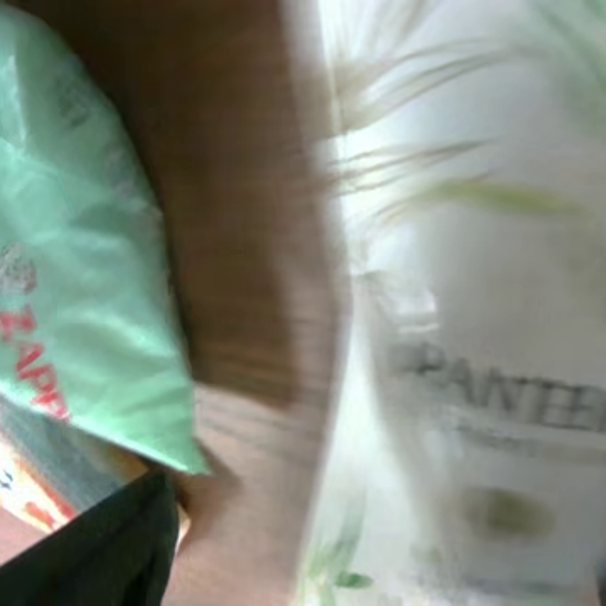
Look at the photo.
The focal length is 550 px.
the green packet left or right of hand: left
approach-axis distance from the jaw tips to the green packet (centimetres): 3.4
